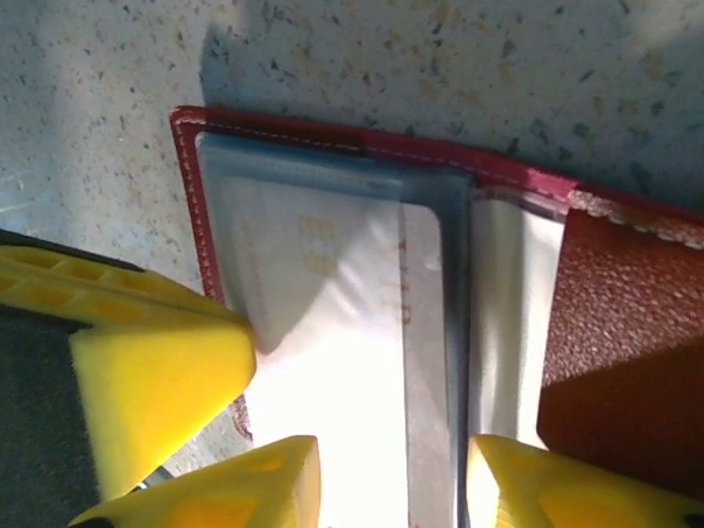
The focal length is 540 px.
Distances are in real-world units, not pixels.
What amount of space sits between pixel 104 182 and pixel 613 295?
0.566 feet

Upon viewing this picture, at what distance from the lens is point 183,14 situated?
0.397 feet

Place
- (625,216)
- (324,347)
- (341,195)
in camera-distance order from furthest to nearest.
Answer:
(324,347) → (341,195) → (625,216)

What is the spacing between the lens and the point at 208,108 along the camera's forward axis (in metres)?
0.13

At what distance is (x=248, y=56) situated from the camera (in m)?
0.11

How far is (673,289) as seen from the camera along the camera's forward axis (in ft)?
0.21

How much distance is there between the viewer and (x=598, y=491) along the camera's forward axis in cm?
6.8

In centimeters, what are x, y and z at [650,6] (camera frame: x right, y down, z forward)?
(3.5, -3.0, 5.9)

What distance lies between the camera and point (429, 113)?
8.6 cm

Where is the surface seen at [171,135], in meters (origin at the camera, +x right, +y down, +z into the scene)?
(-0.048, -0.034, 0.145)

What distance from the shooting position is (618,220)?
67 mm

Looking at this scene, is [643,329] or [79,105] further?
[79,105]

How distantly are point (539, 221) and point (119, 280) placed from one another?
9.7 centimetres

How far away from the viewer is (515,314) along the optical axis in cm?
8.5

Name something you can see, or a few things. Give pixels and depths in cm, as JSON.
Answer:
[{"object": "white credit card", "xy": [341, 379], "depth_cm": 11.3}]

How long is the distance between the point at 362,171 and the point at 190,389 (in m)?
0.06

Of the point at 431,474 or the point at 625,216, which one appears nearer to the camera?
the point at 625,216

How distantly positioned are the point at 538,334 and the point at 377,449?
1.94 inches
